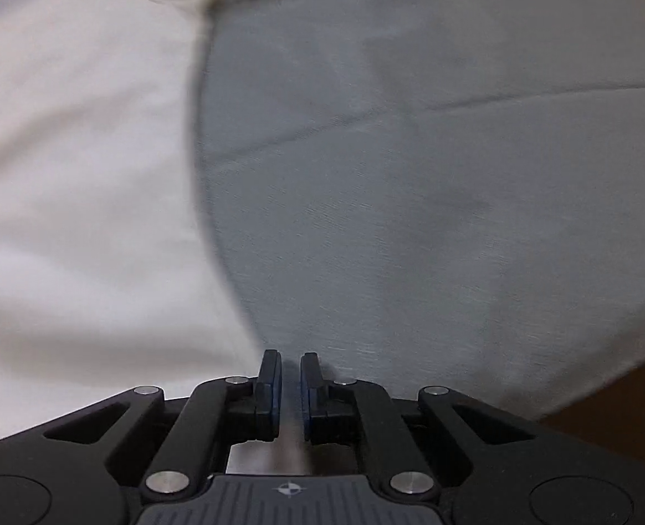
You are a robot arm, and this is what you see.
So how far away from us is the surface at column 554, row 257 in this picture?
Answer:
approximately 20 centimetres
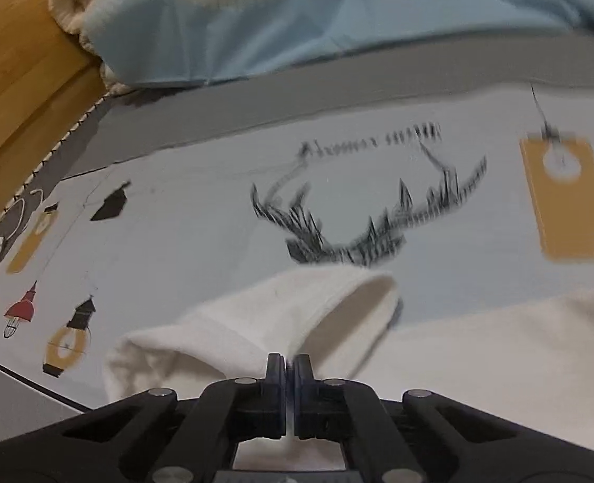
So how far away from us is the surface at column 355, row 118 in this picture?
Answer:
approximately 34 centimetres
